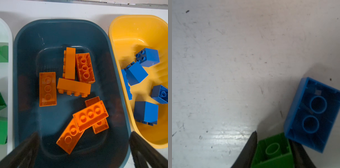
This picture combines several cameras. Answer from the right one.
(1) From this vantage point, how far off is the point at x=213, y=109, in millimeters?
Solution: 110
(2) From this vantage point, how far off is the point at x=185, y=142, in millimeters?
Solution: 118
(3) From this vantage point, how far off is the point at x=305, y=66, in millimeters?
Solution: 87
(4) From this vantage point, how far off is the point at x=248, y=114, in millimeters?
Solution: 102
